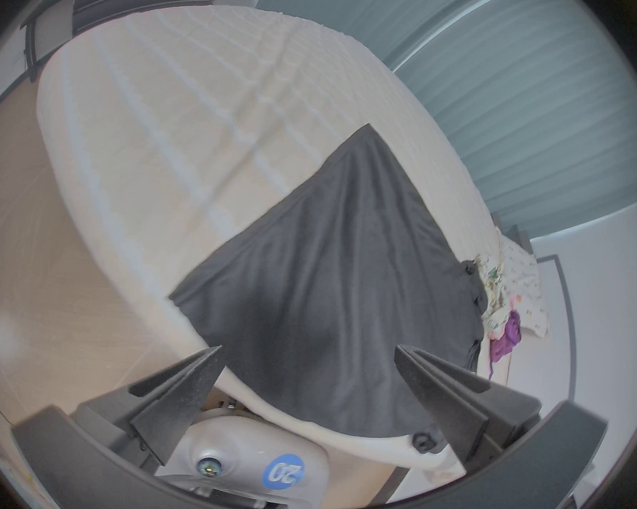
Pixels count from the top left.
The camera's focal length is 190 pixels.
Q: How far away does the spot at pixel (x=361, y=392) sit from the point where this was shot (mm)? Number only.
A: 172
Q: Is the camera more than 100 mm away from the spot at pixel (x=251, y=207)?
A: yes
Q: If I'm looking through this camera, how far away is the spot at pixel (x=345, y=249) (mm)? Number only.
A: 208
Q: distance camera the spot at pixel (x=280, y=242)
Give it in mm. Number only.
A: 167
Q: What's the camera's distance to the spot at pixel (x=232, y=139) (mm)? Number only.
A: 168
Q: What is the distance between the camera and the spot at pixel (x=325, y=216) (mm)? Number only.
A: 203
